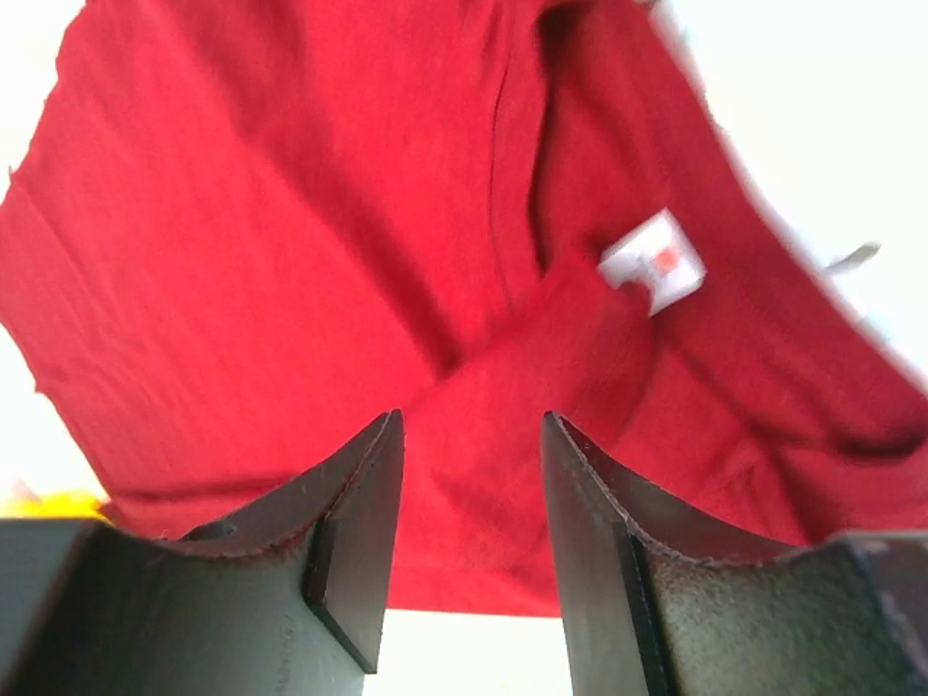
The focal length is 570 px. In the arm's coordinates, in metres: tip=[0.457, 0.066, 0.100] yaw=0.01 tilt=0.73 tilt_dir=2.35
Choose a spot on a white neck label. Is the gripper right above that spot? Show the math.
White neck label: at (653, 261)
Going straight down, the gripper lands at: (579, 343)
Offset right in the picture ≈ 0.024 m
Offset up in the picture ≈ 0.033 m
Picture right, in the arm's axes = (cos(yaw), sin(yaw)) = (cos(0.01), sin(0.01)) = (1.000, 0.010)
Picture up, in the arm's axes = (-sin(yaw), cos(yaw)) = (-0.010, 1.000)
Move = offset right * picture right + offset up * picture up = 0.024 * (1.000, 0.010) + 0.033 * (-0.010, 1.000) = (0.024, 0.033) m
New position = tip + move = (0.457, 0.066) + (0.024, 0.033) = (0.481, 0.099) m
Distance to move = sqrt(0.024^2 + 0.033^2) = 0.041 m
Lined up (within 0.02 m)? 0.041 >= 0.02, so no
